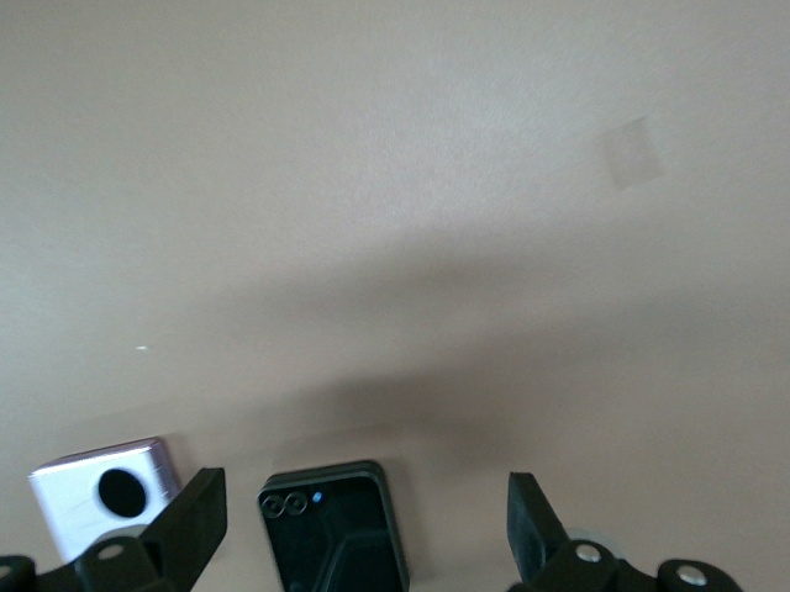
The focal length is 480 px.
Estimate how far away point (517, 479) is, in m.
0.141
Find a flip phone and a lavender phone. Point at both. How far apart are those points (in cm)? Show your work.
Flip phone: at (333, 528), depth ≈ 26.5 cm
Lavender phone: at (106, 495), depth ≈ 27.1 cm
Offset across the image ≈ 13.2 cm
Depth offset = 27.1 - 26.5 = 0.6 cm
Straight-line distance = √(offset across the image² + depth offset²) = √(13.2² + 0.6²) = 13.2 cm
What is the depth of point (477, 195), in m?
0.240
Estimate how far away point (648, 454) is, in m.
0.257
